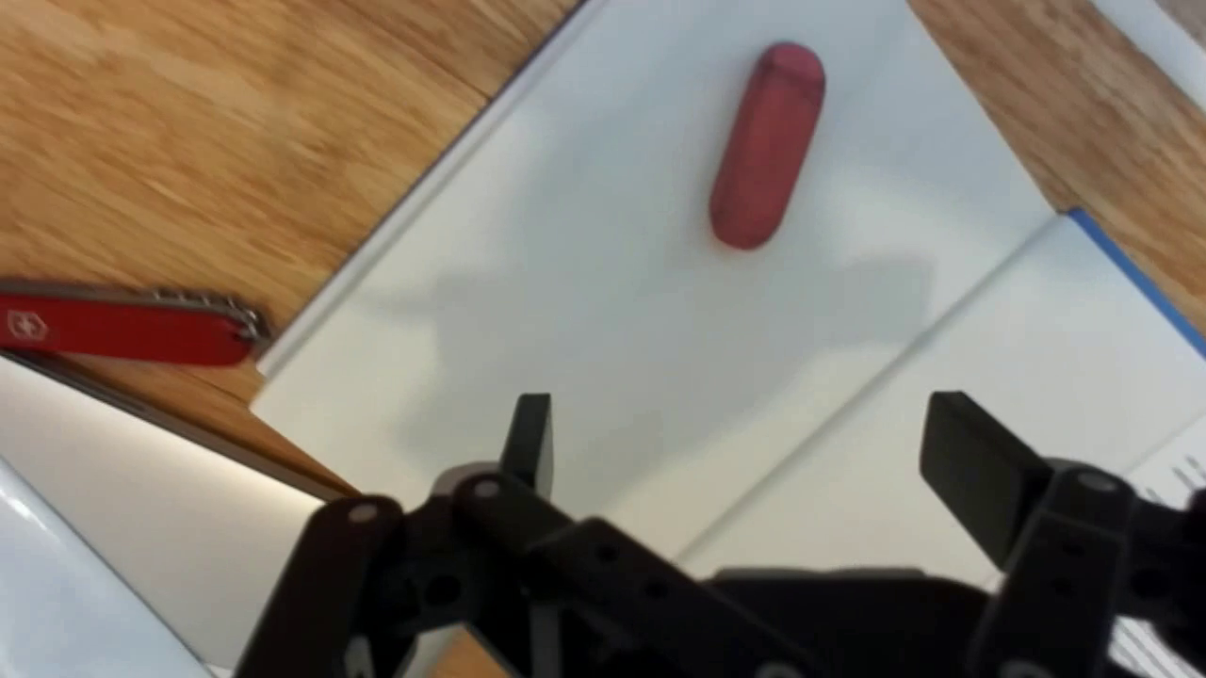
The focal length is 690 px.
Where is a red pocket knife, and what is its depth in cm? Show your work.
Location: (122, 326)
Endpoints: (131, 359), (137, 289)
Size in pixels = √((137 - 131)² + (359 - 289)²) = 70 px
Physical size ≈ 2.4 cm
Depth = focal length × physical size / size in pixels = 690 × 2.4 / 70 = 23.7 cm
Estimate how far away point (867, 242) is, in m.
0.234
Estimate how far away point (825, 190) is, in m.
0.229
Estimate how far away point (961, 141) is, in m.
0.225
